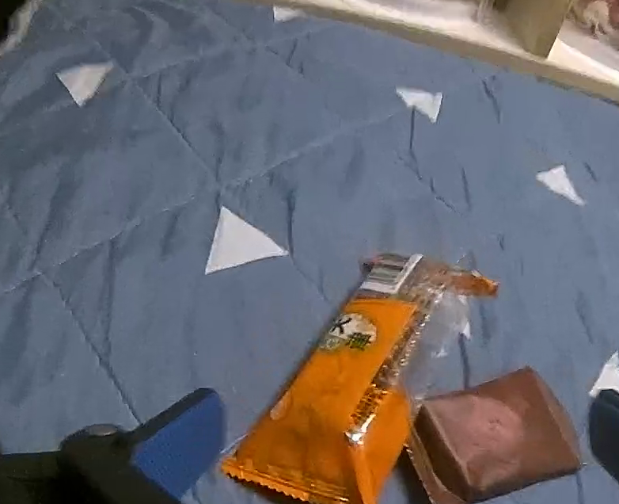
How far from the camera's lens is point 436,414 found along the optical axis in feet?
0.75

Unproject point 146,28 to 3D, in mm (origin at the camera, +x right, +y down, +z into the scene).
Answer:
(-118, -153, 382)

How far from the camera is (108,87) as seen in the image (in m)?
0.33

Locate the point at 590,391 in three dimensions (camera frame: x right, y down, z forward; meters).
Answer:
(0.138, 0.070, 0.265)

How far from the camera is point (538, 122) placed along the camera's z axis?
41.4 cm

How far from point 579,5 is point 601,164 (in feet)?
0.72

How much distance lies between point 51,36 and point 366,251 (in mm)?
267

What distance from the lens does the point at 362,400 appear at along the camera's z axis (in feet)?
0.66

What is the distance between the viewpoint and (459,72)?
430mm

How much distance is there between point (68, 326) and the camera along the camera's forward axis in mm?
223

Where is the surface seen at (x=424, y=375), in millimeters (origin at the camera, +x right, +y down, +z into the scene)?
(46, 50, 234)

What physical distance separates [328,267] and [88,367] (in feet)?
0.39

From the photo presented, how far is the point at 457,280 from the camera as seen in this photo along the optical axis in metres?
0.25

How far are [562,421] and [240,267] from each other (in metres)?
0.16

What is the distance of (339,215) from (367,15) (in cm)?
24.5

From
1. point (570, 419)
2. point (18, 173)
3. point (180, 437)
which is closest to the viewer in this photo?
point (180, 437)

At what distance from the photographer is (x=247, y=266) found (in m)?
0.26

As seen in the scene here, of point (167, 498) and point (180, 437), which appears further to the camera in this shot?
point (180, 437)

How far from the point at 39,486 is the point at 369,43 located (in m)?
0.40

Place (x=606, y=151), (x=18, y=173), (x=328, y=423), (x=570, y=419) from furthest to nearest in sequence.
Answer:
(x=606, y=151)
(x=18, y=173)
(x=570, y=419)
(x=328, y=423)

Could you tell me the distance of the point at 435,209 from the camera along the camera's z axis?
12.59 inches

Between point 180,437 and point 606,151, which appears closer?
point 180,437
